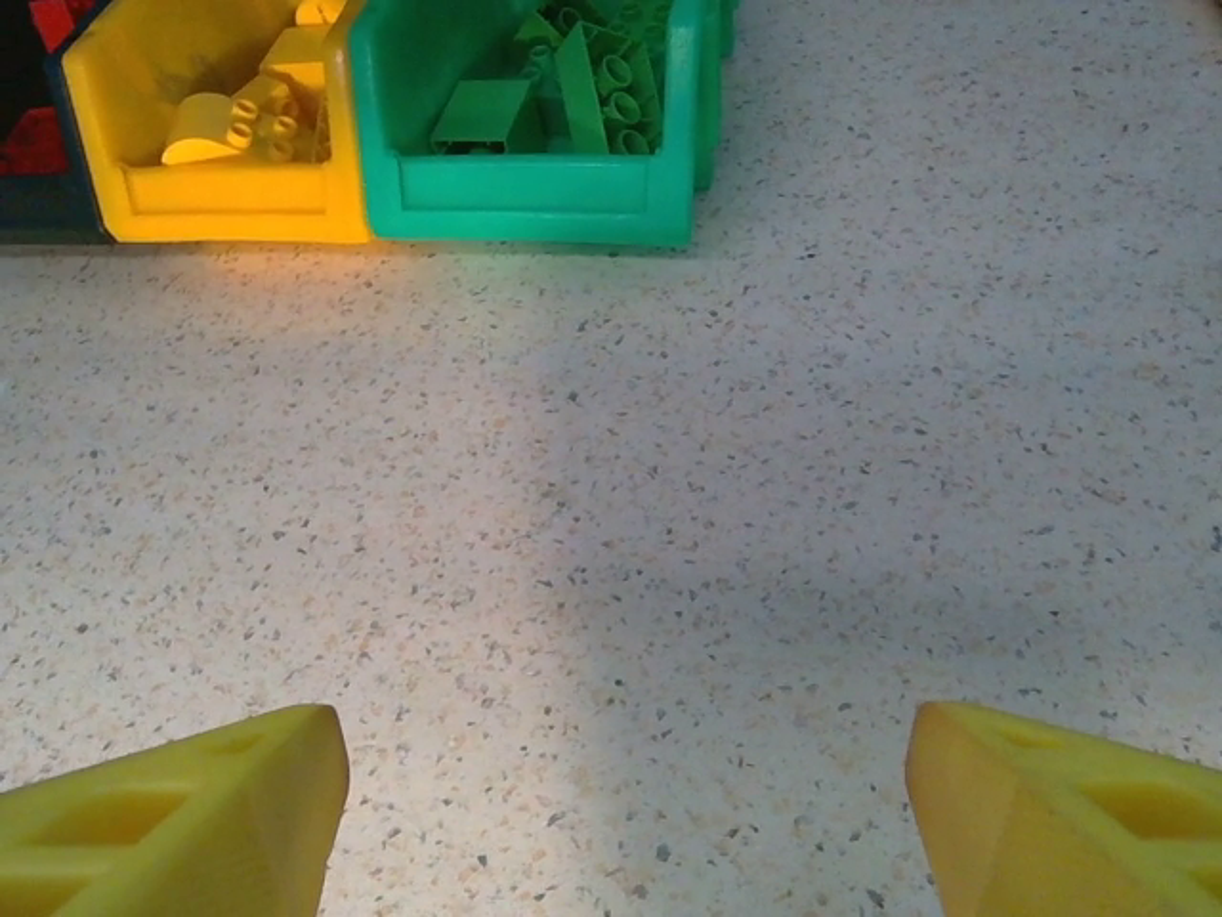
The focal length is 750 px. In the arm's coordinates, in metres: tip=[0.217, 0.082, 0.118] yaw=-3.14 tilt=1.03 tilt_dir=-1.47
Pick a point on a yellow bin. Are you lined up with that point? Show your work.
Yellow bin: at (149, 71)
Where the gripper would land if lowered vertically: (697, 837)
Error right in the image ≈ -0.205 m
Error up in the image ≈ 0.283 m
Image right, in the arm's axes = (cos(yaw), sin(yaw)) = (cos(-3.14), sin(-3.14)) = (-1.000, -0.002)
Image up, in the arm's axes = (-sin(yaw), cos(yaw)) = (0.002, -1.000)
Move = error right × image right + error up × image up = -0.205 × (-1.000, -0.002) + 0.283 × (0.002, -1.000) = (0.206, -0.283) m
New position = tip + move = (0.217, 0.082) + (0.206, -0.283) = (0.423, -0.201) m
Distance to move = √(0.206² + (-0.283)²) = 0.350 m
Lined up (within 0.02 m)? 0.350 ≥ 0.02, so no
